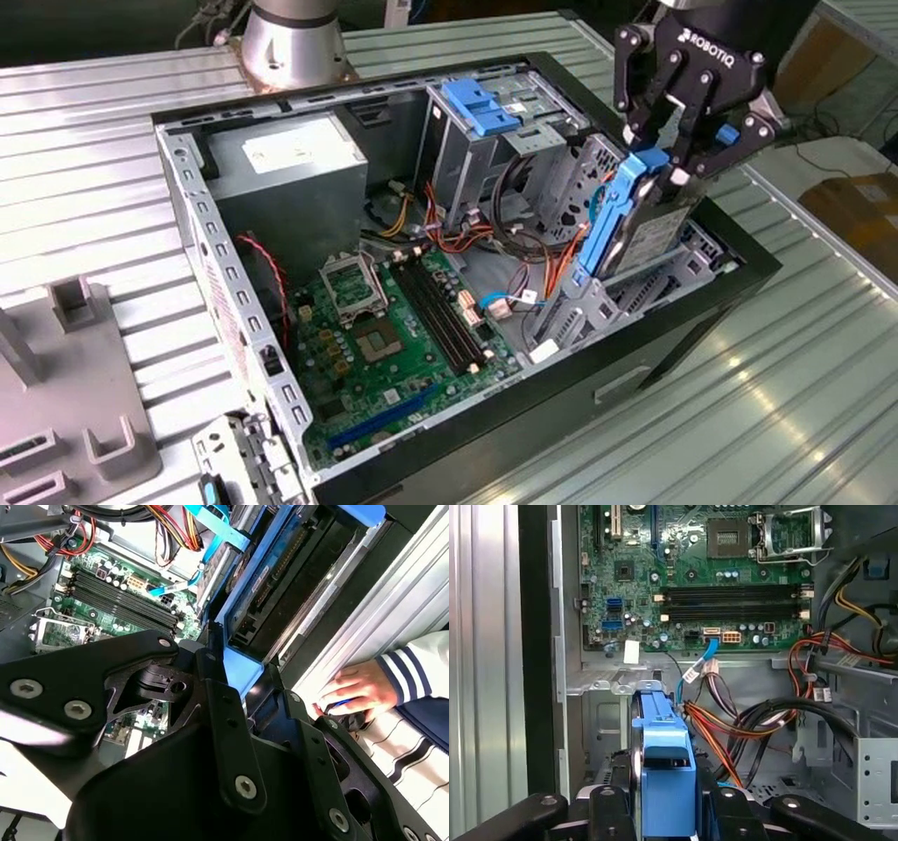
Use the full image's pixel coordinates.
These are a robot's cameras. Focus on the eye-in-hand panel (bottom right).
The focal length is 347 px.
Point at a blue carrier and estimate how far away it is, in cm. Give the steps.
Position in the image: (664, 775)
Endpoints: (642, 766), (694, 761)
Size in the image = sqrt((694 - 642)^2 + (766 - 761)^2) = 52 px
Physical size ≈ 2.1 cm
Depth = focal length * physical size / size in the image = 347 * 2.1 / 52 = 14.0 cm
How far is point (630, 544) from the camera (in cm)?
37.2
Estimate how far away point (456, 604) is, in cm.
41.2
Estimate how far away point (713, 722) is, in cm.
32.4
